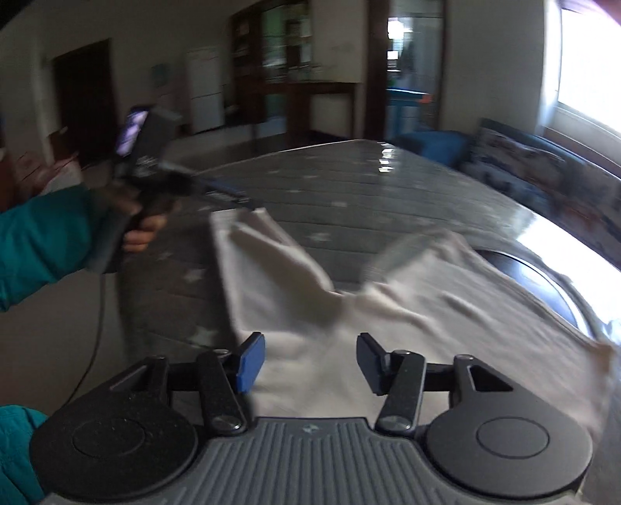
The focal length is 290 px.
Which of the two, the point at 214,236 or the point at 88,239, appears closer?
the point at 88,239

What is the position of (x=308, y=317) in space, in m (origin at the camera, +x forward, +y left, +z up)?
(0.238, 0.002, -0.039)

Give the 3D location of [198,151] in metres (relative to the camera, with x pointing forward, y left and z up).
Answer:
(3.075, 1.337, 1.415)

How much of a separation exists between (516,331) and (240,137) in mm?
3872

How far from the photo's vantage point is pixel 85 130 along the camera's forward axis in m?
2.869

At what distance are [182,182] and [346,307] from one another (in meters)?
0.187

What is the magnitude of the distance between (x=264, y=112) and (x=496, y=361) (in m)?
4.672

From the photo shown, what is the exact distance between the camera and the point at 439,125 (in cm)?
187.3

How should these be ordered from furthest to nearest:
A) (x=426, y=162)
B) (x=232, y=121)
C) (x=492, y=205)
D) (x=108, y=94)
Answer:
(x=232, y=121) > (x=108, y=94) > (x=426, y=162) > (x=492, y=205)

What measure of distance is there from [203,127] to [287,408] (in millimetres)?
4607

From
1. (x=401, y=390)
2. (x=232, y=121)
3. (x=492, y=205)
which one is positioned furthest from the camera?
(x=232, y=121)

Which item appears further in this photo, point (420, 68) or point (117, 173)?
point (420, 68)

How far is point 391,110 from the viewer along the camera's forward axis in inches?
112.57

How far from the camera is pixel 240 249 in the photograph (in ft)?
1.026

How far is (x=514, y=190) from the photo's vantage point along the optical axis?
1257 mm

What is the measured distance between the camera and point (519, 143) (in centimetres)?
128.2

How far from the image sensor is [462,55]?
1.430 m

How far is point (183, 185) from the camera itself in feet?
0.806

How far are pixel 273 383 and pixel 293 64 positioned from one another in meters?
3.897

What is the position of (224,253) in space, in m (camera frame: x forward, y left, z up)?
(0.304, 0.093, 0.017)

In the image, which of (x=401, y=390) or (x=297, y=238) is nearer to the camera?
(x=401, y=390)

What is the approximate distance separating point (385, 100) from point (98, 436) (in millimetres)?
3029

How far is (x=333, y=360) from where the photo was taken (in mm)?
205
